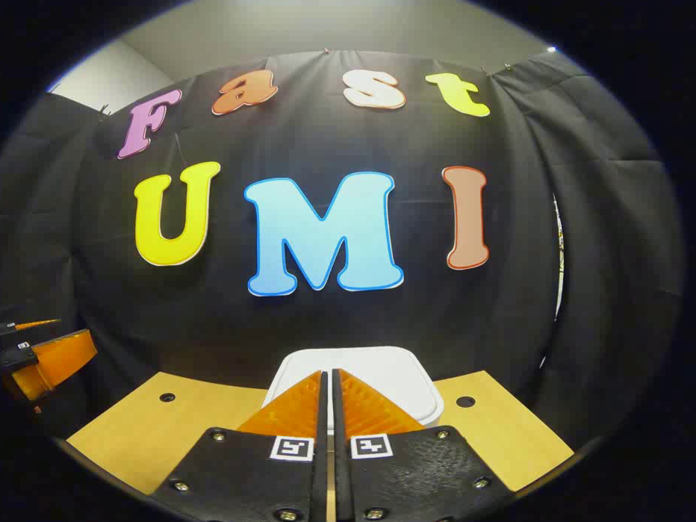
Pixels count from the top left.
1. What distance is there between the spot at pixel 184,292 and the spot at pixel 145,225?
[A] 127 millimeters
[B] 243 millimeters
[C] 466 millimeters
B
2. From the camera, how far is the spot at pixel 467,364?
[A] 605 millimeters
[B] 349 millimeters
A
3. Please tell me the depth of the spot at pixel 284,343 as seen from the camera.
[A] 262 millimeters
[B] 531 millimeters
B
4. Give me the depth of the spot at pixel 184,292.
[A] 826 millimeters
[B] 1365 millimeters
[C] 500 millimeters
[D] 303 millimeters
C
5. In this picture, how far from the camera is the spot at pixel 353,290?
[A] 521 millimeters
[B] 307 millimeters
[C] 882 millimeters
A
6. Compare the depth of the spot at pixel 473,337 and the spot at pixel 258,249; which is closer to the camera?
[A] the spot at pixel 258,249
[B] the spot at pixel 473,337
A
